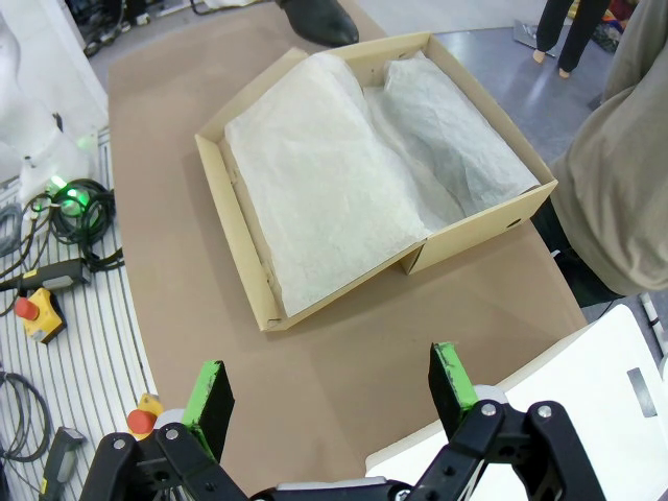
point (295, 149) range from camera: 48.7 centimeters
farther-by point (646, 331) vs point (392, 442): 84.8 centimeters
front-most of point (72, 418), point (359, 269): Point (359, 269)
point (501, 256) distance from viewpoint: 51.0 centimeters
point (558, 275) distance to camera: 49.8 centimeters
